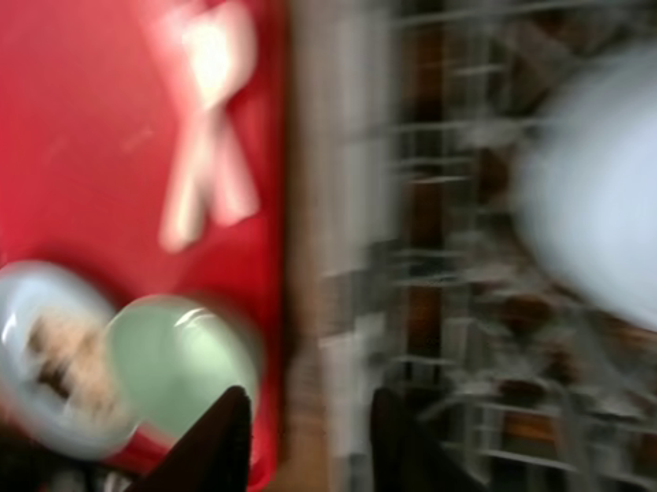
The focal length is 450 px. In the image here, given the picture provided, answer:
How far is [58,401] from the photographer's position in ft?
1.317

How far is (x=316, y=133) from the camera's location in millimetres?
271

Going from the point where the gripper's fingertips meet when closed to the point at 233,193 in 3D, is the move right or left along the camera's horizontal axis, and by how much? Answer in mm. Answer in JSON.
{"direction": "left", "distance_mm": 58}

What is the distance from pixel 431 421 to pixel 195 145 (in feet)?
0.776

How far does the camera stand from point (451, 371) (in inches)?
10.96

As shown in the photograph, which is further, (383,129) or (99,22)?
(99,22)

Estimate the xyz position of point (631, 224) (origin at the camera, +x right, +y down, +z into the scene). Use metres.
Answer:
(0.101, -0.007, 0.152)

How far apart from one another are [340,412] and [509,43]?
7.67 inches

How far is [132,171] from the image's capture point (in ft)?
1.041

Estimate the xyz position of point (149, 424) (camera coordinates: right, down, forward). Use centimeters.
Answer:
(-14.5, 14.5, 35.3)

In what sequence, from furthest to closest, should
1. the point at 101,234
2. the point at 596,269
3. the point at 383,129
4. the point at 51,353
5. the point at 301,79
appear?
1. the point at 51,353
2. the point at 101,234
3. the point at 301,79
4. the point at 383,129
5. the point at 596,269

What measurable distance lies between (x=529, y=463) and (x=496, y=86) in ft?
0.743

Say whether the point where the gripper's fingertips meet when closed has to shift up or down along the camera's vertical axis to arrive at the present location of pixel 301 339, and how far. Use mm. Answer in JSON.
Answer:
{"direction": "down", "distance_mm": 33}

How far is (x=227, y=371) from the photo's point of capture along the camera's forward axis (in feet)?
1.122

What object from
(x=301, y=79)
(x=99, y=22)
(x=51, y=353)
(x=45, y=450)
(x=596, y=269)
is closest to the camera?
(x=596, y=269)

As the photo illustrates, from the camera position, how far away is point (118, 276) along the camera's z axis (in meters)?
0.353

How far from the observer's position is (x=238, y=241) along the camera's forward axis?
1.010 ft

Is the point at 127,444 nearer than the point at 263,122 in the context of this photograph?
No

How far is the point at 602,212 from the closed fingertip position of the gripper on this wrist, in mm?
122

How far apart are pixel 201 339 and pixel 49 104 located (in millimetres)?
211

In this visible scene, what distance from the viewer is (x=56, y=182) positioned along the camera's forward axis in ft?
1.123

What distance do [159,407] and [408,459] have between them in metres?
0.333

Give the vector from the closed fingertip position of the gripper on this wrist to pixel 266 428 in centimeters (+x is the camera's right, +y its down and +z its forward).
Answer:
(-4.5, 10.8, 25.1)

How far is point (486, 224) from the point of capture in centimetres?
24.9

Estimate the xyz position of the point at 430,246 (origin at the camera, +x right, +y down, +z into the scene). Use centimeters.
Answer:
(5.9, 0.0, 26.1)

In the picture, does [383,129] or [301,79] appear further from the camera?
[301,79]

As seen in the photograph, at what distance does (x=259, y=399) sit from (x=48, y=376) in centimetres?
21.4
